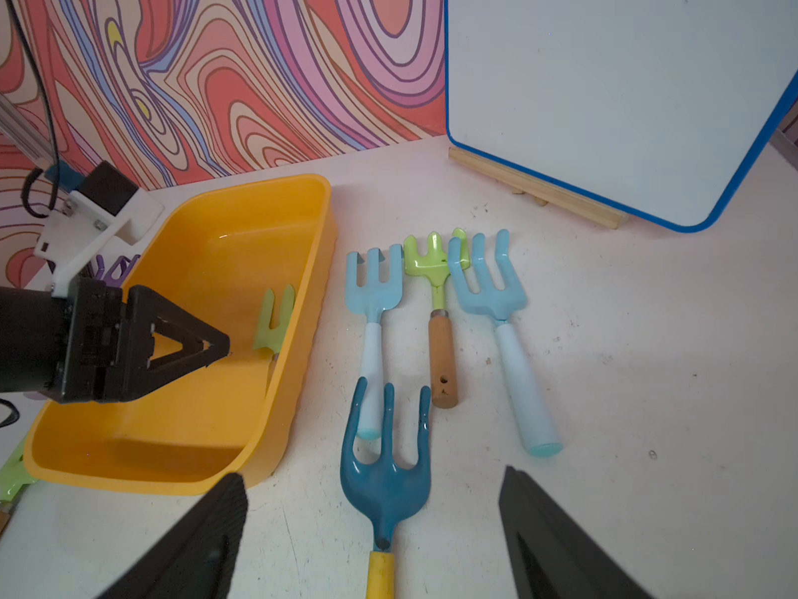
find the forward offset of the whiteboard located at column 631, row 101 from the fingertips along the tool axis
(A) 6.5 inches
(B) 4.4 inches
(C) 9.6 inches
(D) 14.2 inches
(C)
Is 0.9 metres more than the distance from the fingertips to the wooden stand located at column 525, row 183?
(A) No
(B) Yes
(B)
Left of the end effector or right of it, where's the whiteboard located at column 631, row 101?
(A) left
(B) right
(B)
